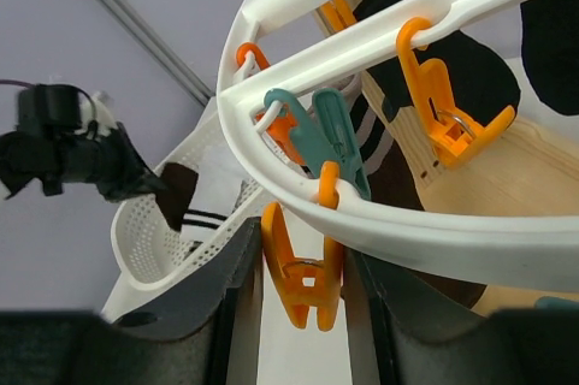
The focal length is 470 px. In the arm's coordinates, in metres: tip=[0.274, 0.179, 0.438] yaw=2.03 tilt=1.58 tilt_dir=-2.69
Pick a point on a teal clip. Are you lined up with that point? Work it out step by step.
Teal clip: at (324, 141)
Spot straight below the gripper: (303, 231)
Offset right in the picture ≈ 0.011 m
Offset up in the picture ≈ 0.030 m
Picture right, in the arm's axes = (cos(yaw), sin(yaw)) = (cos(2.03), sin(2.03)) = (-0.443, 0.896)
Picture up, in the arm's axes = (-sin(yaw), cos(yaw)) = (-0.896, -0.443)
Move = offset right × picture right + offset up × picture up = 0.011 × (-0.443, 0.896) + 0.030 × (-0.896, -0.443) = (-0.032, -0.003) m
Target = tip + move = (0.274, 0.179) + (-0.032, -0.003) = (0.242, 0.176) m
Length of the move = √((-0.032)² + (-0.003)²) = 0.032 m
Lined up (within 0.02 m)? 0.032 ≥ 0.02, so no
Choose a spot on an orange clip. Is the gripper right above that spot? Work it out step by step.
Orange clip: at (458, 137)
Spot straight below the gripper: (303, 231)
Offset right in the picture ≈ 0.051 m
Offset up in the picture ≈ 0.038 m
Picture right, in the arm's axes = (cos(yaw), sin(yaw)) = (cos(2.03), sin(2.03)) = (-0.443, 0.896)
Picture up, in the arm's axes = (-sin(yaw), cos(yaw)) = (-0.896, -0.443)
Move = offset right × picture right + offset up × picture up = 0.051 × (-0.443, 0.896) + 0.038 × (-0.896, -0.443) = (-0.057, 0.029) m
Target = tip + move = (0.274, 0.179) + (-0.057, 0.029) = (0.217, 0.208) m
Length of the move = √((-0.057)² + 0.029²) = 0.064 m
Lined up (within 0.02 m)? 0.064 ≥ 0.02, so no
